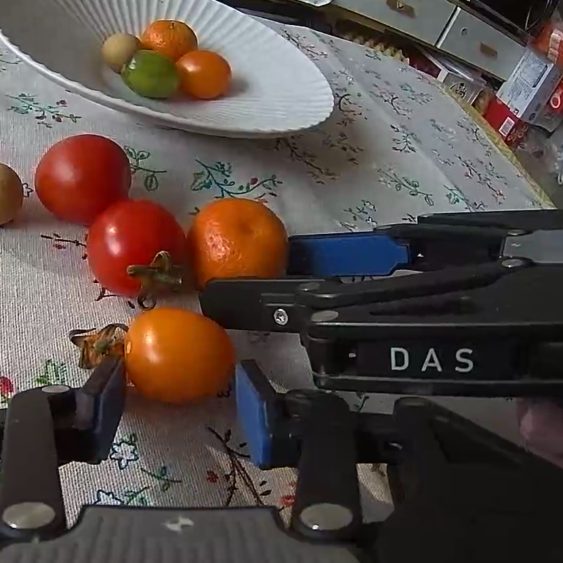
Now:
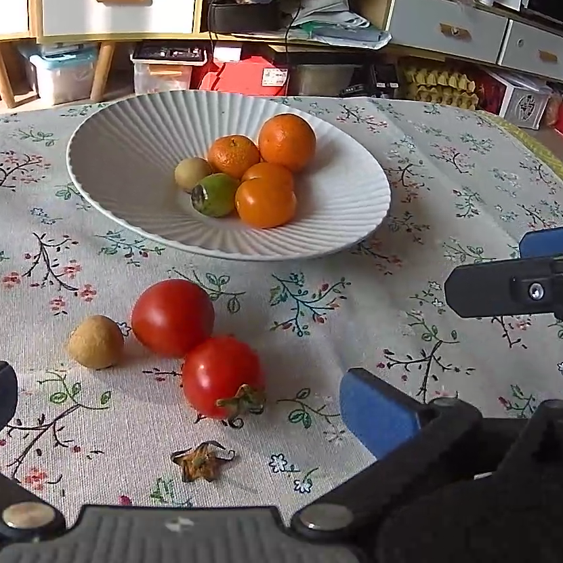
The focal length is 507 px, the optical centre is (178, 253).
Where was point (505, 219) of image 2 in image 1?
[441, 162]
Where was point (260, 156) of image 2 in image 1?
[197, 47]
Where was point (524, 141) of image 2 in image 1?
[461, 105]
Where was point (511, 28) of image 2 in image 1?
[457, 16]
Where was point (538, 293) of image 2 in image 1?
moved
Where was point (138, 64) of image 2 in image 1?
out of view
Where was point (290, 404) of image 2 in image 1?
hidden
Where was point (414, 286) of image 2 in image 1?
[348, 201]
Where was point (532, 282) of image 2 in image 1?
moved
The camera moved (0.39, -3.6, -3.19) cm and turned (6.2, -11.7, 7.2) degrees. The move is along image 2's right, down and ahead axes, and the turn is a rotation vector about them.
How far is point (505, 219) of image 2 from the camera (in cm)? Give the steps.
In image 1: (441, 162)
Lens distortion: too large to triangulate
Depth by eye ≈ 33.7 cm
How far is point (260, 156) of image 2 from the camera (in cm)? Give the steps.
In image 1: (197, 47)
Lens distortion: too large to triangulate
Depth by eye ≈ 33.5 cm
